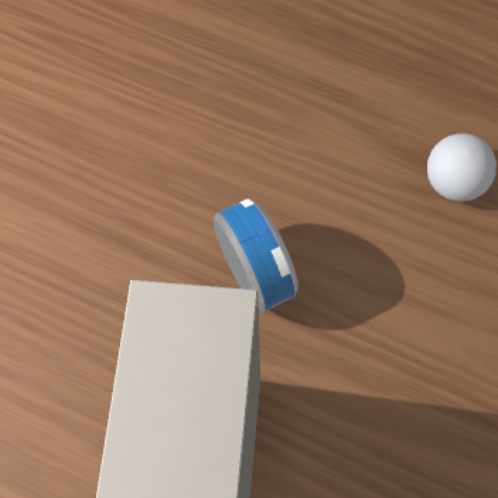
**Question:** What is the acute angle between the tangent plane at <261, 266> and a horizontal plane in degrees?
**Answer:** 32 degrees

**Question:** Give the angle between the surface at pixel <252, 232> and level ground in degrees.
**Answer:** 3 degrees

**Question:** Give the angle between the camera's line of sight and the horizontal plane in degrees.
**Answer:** 68 degrees

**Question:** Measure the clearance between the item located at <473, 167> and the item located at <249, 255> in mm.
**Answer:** 146 mm

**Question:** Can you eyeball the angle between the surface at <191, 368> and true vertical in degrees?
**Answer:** 90 degrees

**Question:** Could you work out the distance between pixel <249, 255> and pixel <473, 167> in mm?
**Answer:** 201 mm

